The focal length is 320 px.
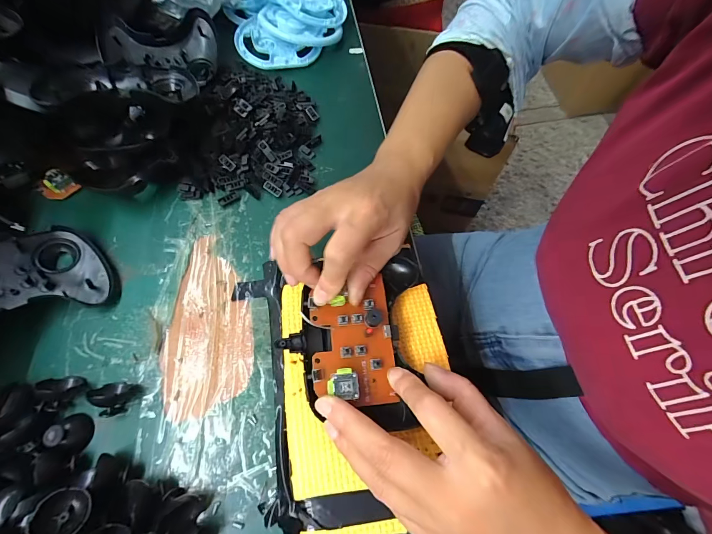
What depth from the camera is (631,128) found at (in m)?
0.201

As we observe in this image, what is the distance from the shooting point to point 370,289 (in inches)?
9.57

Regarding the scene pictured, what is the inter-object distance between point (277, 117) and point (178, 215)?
142 millimetres

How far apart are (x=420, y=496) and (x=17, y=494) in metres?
0.245

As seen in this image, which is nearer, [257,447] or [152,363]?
[257,447]

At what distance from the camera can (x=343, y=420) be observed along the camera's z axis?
188 millimetres

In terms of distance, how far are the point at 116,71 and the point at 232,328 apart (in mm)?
283

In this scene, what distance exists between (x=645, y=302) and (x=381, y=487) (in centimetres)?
18.0

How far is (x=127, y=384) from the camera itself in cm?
24.6

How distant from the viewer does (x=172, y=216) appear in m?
0.311

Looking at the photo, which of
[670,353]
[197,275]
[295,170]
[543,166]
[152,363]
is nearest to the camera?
[670,353]

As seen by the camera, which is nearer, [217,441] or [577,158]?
[217,441]

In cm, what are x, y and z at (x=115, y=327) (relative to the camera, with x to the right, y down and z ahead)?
(-19.8, 5.0, 26.6)

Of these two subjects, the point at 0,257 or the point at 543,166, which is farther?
the point at 543,166

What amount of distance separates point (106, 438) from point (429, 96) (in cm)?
36.4

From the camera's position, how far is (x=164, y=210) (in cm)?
31.3

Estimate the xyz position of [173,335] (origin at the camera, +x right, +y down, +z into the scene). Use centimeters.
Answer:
(-14.9, 5.6, 26.4)

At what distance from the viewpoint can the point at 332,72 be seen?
1.295 ft

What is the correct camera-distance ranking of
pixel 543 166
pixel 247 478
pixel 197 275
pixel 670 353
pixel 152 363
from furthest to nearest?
pixel 543 166, pixel 197 275, pixel 152 363, pixel 247 478, pixel 670 353

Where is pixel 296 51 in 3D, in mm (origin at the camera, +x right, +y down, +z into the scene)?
(-73, -264, 397)

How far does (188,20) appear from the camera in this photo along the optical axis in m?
0.382

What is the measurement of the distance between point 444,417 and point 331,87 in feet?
1.207

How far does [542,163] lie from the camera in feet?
4.113
